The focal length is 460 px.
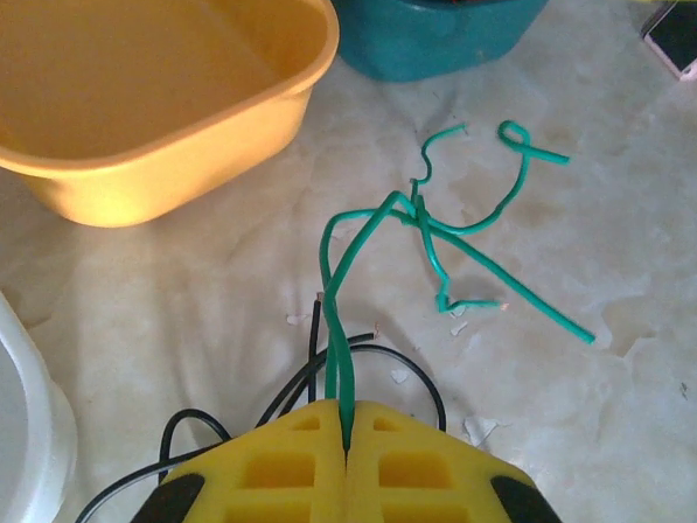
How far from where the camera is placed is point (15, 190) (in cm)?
21.2

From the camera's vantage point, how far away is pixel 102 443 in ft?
0.58

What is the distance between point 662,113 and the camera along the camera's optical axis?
33.6 cm

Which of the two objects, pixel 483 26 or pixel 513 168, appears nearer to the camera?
pixel 483 26

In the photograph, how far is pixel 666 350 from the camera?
24.7 centimetres

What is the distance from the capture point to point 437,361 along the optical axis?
21.9 cm

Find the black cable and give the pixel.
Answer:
(412, 365)

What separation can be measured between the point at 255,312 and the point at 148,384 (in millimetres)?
53

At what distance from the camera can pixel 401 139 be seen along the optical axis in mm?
274

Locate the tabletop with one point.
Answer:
(632, 360)

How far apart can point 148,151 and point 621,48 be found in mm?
373

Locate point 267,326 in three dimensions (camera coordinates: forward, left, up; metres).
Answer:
(0.209, 0.037, -0.029)

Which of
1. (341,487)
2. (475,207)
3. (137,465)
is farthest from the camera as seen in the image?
(475,207)

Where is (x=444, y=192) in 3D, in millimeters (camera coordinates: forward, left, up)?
(263, -55, 40)

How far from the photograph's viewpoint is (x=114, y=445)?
0.580 feet

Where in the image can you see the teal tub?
(443, 46)

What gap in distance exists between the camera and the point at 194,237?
0.22m

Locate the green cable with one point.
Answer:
(443, 227)

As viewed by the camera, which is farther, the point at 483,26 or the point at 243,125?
the point at 483,26

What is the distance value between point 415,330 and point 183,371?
0.11m

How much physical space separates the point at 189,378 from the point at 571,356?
185 mm
